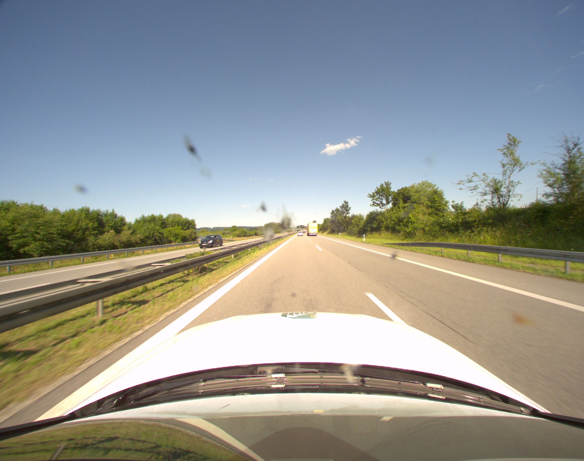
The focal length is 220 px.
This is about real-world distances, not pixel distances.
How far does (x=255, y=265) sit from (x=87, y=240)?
28808 mm

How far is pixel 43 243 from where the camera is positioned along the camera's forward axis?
825 inches

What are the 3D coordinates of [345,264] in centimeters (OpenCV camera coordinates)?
(221, 156, 975)

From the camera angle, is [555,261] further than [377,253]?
No

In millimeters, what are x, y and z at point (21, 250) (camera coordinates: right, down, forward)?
(-24776, 1881, 19715)

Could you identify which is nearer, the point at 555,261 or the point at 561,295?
the point at 561,295

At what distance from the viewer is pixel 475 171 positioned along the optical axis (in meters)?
15.4

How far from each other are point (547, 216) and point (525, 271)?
24.2 ft

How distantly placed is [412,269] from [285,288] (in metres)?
5.32

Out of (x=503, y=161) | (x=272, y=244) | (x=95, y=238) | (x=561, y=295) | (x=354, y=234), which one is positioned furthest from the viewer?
(x=354, y=234)

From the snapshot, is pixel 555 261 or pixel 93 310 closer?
pixel 93 310

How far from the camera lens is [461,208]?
1791 cm

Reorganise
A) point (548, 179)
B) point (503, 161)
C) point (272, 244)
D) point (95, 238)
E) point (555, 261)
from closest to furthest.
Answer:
point (555, 261) → point (548, 179) → point (503, 161) → point (272, 244) → point (95, 238)

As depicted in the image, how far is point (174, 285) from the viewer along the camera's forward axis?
634cm

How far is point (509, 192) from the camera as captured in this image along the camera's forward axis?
14.4 metres

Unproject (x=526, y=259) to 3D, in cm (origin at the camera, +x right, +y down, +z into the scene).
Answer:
(994, 129, 942)

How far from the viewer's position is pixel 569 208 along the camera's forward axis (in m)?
10.5

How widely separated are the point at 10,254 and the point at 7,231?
77.9 inches

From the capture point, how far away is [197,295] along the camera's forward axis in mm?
5448

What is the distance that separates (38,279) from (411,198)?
210ft

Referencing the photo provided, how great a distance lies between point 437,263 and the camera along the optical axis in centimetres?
962

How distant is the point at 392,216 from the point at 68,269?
32.7 meters

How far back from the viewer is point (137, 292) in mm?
5660
